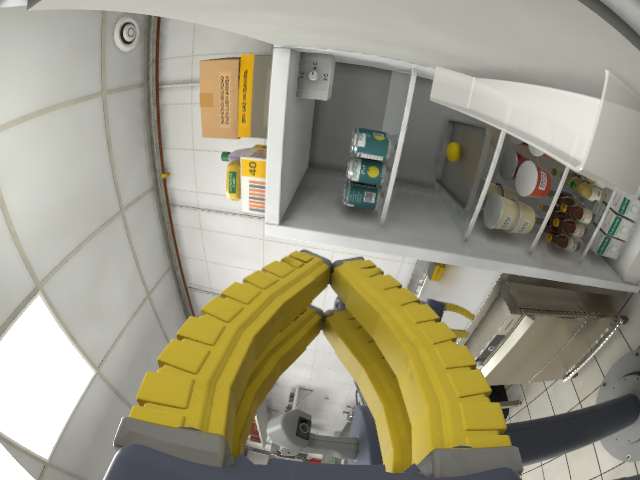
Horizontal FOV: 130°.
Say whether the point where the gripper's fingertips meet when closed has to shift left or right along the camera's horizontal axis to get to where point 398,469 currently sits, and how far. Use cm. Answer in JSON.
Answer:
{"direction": "right", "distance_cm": 2.2}

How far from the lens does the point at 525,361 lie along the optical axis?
91.2 centimetres

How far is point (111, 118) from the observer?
0.97 meters

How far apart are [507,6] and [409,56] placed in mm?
355

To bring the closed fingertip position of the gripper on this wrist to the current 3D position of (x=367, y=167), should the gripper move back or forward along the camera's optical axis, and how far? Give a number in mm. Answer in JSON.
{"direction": "forward", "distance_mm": 593}

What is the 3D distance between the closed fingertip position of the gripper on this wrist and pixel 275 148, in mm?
546

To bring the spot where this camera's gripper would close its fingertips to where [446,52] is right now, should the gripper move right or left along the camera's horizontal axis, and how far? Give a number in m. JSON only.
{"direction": "right", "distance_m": 0.138}

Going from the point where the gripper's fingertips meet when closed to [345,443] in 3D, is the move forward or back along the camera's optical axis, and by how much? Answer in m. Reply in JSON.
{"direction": "forward", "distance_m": 0.393}

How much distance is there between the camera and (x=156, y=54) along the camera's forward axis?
101.3 cm

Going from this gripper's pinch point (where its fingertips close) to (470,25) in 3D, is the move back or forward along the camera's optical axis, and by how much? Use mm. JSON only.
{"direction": "back", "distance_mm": 22}

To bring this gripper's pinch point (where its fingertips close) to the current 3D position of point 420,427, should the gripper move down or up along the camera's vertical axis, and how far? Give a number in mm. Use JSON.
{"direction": "down", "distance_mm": 22}

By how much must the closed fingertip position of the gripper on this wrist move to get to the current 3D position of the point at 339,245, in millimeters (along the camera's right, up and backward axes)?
(48, 13, -604)

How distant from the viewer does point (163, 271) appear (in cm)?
170.2

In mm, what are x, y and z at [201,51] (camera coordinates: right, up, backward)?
(-559, 889, -1041)

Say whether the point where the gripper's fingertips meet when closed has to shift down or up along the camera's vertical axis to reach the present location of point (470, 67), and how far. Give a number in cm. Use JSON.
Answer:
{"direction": "up", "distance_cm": 26.5}

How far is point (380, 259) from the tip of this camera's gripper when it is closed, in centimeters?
146.0

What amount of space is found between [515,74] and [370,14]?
194 mm

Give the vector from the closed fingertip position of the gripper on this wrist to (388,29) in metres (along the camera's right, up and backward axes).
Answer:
(0.058, 0.219, -0.056)

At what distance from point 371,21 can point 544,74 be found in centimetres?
16.2

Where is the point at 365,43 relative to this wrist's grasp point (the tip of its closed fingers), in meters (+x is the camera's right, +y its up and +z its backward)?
(0.059, 0.298, -0.175)
